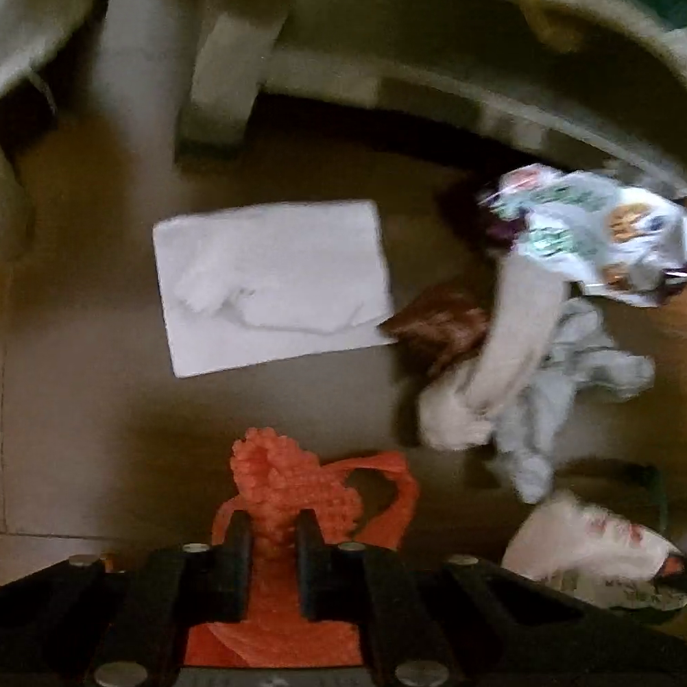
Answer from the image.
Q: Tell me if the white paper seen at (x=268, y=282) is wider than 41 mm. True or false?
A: true
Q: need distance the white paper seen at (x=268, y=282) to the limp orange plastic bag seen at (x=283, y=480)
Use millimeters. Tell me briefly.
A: ~153 mm
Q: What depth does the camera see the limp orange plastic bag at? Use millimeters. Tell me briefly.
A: That's 142 mm.
